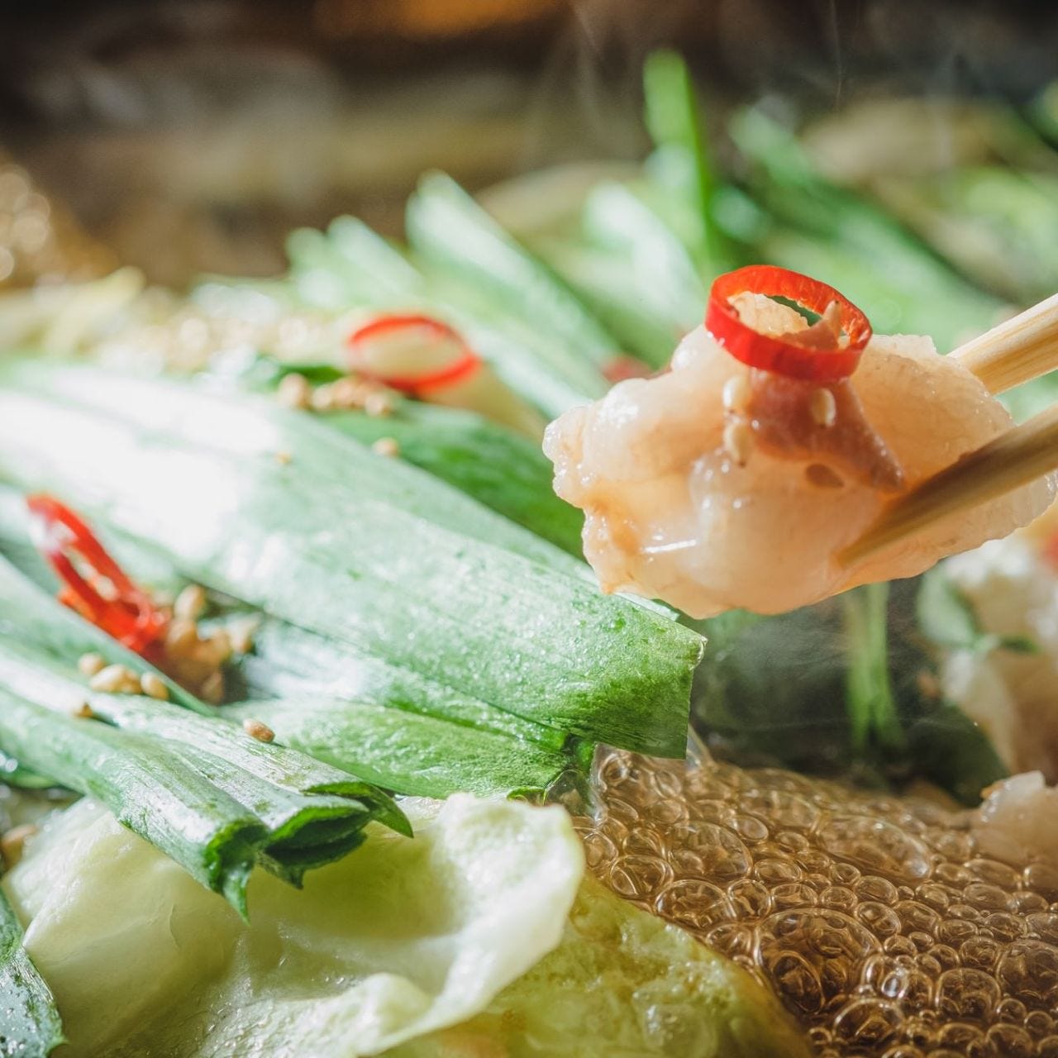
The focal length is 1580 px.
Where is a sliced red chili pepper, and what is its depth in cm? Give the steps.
Pixel: (784, 347)
Edge pixels: (710, 297), (860, 351)
Apparent size = sqrt((860 - 710)^2 + (351 - 297)^2) = 159 px
Actual size ≈ 1.1 cm
Depth = focal length * actual size / apparent size = 1580 * 1.1 / 159 = 10.9 cm
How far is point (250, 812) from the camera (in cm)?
11.3
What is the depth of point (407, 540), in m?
0.141
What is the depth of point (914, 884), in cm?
12.6
